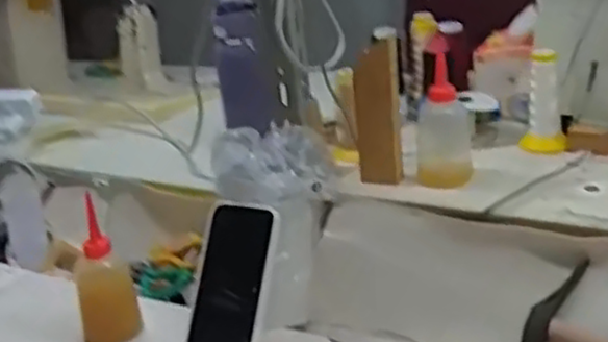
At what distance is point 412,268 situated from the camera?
862mm

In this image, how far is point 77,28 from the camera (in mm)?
2650

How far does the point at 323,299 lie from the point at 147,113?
536 mm

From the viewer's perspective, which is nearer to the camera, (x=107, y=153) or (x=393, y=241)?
(x=393, y=241)

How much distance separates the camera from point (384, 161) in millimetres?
918

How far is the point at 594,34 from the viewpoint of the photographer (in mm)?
964

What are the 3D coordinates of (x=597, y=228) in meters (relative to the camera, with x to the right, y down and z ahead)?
(0.294, 0.058, 0.788)

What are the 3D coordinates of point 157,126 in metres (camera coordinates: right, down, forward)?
(-0.239, -0.072, 1.246)

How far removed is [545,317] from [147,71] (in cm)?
94.9

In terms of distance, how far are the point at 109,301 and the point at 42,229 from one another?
284 mm

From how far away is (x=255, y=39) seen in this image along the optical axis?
41.65 inches

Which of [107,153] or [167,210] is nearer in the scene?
[167,210]

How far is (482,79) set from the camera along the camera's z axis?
1171 millimetres

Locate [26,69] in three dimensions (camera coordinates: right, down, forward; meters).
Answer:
(-0.584, -0.213, 1.588)

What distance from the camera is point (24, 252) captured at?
108.8 cm

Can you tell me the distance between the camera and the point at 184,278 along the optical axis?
919 millimetres

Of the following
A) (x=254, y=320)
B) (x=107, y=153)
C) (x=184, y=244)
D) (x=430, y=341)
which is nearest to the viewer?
(x=254, y=320)

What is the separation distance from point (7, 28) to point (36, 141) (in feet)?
1.360

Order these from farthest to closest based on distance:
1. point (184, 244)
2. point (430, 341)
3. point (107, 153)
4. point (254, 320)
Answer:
point (107, 153) → point (184, 244) → point (430, 341) → point (254, 320)

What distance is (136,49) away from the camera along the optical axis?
1.443m

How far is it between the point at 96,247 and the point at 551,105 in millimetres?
575

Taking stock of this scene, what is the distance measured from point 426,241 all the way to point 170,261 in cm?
33.5

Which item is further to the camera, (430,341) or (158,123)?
(158,123)
